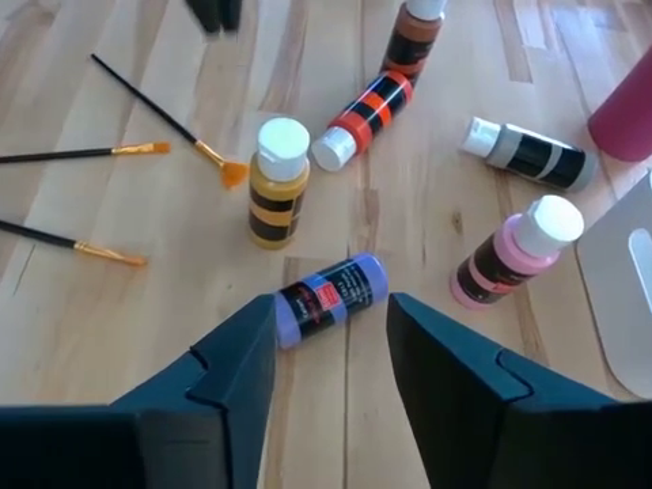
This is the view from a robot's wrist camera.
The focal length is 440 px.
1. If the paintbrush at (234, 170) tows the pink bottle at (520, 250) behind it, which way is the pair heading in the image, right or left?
left
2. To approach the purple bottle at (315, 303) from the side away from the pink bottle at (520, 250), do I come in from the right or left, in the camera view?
left
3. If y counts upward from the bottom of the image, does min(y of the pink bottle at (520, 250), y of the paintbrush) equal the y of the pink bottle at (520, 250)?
yes
